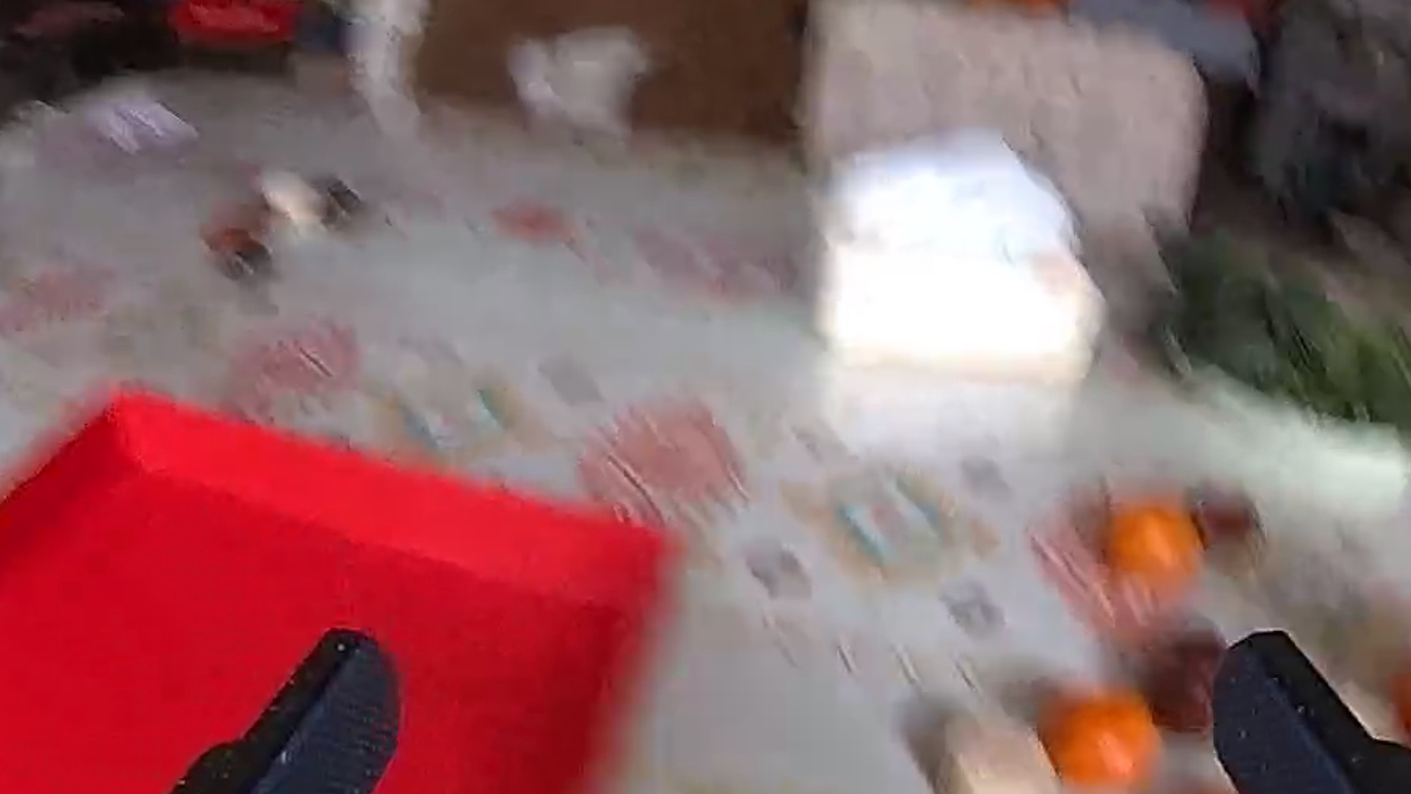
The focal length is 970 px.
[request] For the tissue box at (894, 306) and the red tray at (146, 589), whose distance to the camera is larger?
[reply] The tissue box
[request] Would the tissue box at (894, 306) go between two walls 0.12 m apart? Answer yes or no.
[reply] Yes
